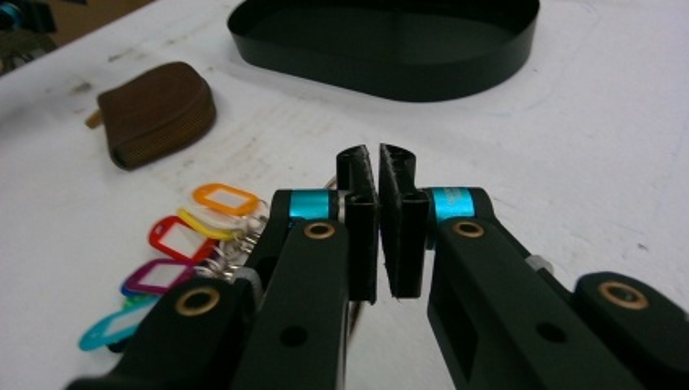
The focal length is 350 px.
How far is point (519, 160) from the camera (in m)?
0.199
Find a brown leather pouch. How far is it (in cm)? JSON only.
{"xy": [158, 109], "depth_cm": 26.3}
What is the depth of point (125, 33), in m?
0.485
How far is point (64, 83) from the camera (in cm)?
40.6
